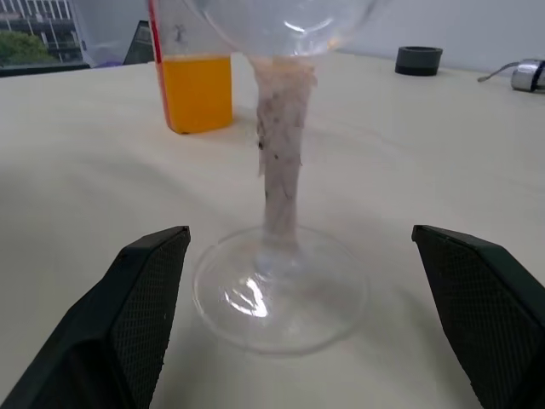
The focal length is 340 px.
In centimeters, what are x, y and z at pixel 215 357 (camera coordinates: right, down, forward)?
(-1.7, 4.8, 10.4)

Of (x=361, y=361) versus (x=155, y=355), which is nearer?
(x=155, y=355)

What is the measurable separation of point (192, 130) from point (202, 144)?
0.03 metres

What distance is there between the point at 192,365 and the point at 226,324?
19 mm

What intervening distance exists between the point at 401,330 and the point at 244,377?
5.4cm

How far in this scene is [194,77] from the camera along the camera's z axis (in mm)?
268

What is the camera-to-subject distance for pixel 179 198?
19.6cm

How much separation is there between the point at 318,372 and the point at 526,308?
0.06m

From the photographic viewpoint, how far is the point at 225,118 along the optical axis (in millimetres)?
296

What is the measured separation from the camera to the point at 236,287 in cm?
13.0

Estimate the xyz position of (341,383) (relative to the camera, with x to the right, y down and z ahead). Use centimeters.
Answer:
(2.1, 5.2, 9.6)

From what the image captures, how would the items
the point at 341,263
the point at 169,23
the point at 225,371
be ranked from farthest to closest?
the point at 169,23 → the point at 341,263 → the point at 225,371

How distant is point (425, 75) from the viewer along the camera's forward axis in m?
0.50

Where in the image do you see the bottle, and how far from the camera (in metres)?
(197,86), 0.273 metres

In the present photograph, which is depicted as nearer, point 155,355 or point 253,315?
point 155,355

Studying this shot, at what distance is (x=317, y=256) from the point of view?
0.14m

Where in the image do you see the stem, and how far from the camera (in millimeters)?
(281, 153), 101 millimeters

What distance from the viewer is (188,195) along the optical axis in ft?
0.65

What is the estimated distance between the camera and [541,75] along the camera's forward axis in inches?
15.45
